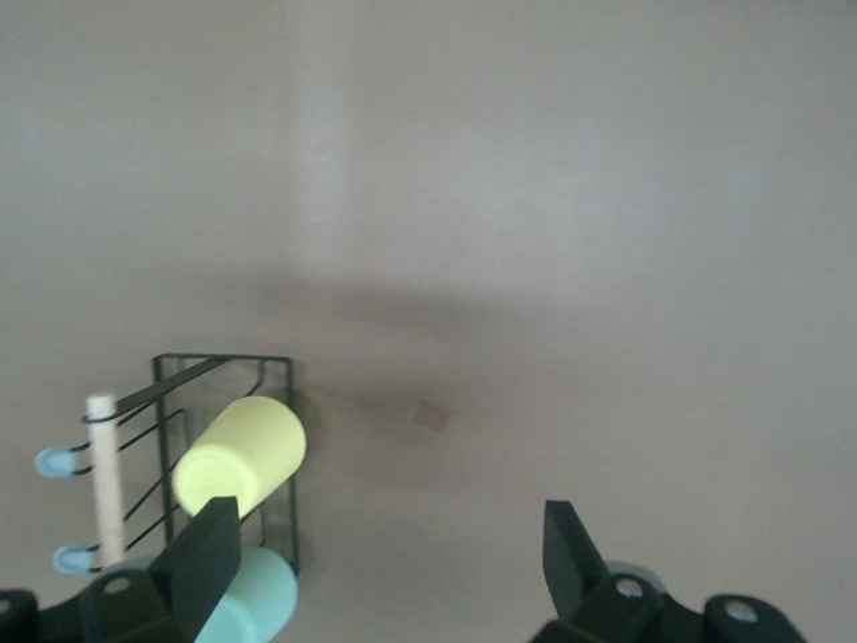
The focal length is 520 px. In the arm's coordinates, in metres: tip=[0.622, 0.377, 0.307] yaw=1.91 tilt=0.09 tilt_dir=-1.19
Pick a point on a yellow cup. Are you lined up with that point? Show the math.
Yellow cup: pixel (251, 449)
Going straight down, the gripper lands at: (446, 348)
Gap right in the image ≈ -0.131 m
Gap up in the image ≈ -0.050 m
Image right, in the arm's axes = (cos(yaw), sin(yaw)) = (cos(1.91), sin(1.91)) = (-0.333, 0.943)
Image up, in the arm's axes = (-sin(yaw), cos(yaw)) = (-0.943, -0.333)
Move = gap right × image right + gap up × image up = -0.131 × (-0.333, 0.943) + (-0.050) × (-0.943, -0.333) = (0.091, -0.107) m
Goal = tip + move = (0.622, 0.377) + (0.091, -0.107) = (0.713, 0.270) m
Distance to move = √(0.091² + (-0.107)²) = 0.140 m
Lined up (within 0.02 m)? 0.140 ≥ 0.02, so no
